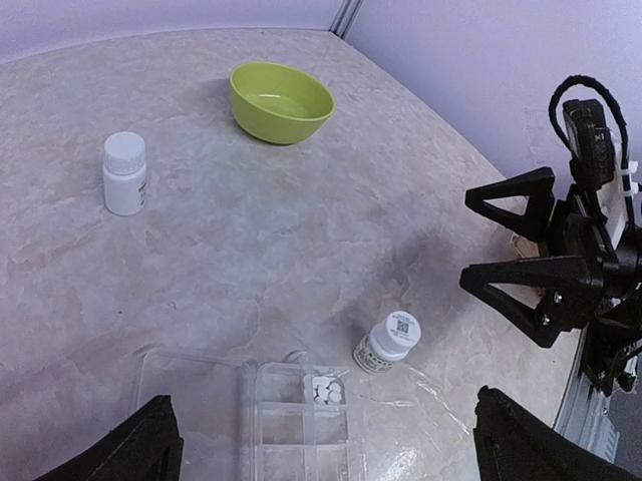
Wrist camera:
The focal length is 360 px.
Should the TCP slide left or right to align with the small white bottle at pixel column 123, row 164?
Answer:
left
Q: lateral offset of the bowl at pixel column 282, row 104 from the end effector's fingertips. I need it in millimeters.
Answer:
45 left
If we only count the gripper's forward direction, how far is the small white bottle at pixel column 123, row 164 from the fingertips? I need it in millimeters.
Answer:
144
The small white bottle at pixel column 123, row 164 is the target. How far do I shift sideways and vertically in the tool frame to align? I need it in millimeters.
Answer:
131 left, 42 up
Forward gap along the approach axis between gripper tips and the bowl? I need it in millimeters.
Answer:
351
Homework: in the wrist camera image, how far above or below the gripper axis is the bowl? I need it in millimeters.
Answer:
58 up
